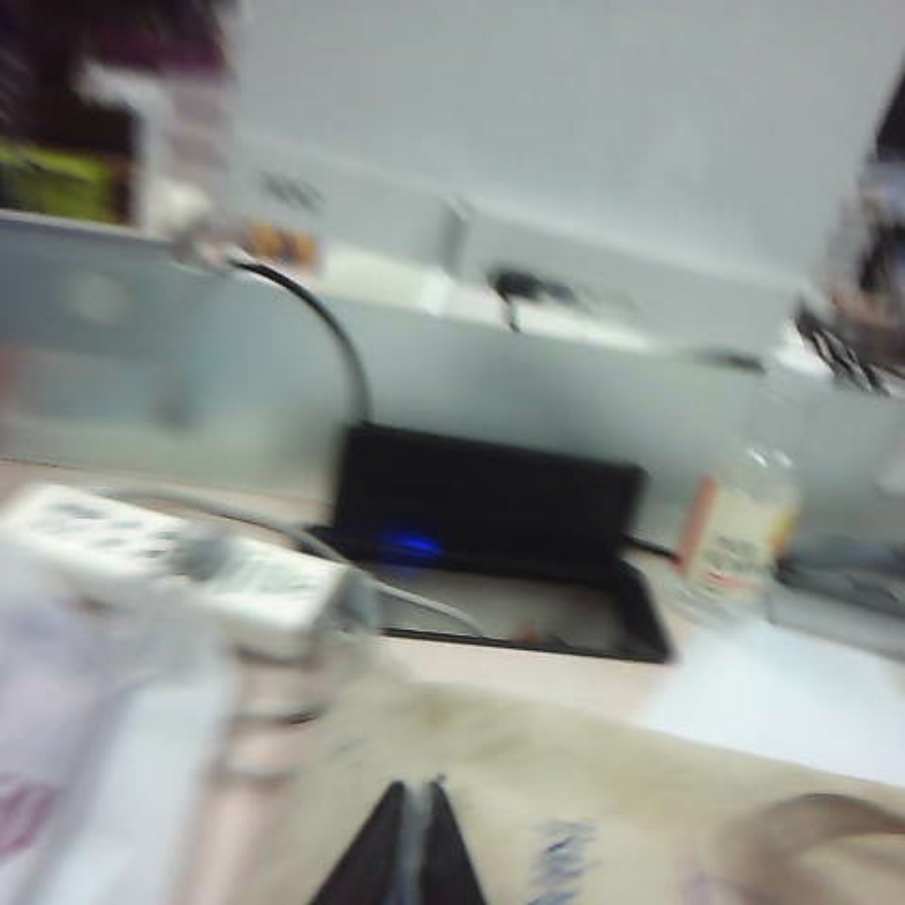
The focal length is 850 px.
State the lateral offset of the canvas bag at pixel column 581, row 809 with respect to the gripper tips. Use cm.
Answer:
right by 4.7 centimeters
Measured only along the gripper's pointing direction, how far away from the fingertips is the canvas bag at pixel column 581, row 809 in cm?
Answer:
roughly 21.2 centimeters
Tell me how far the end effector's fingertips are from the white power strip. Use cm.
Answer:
roughly 40.9 centimeters
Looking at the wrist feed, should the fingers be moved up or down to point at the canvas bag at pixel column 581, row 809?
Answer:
down
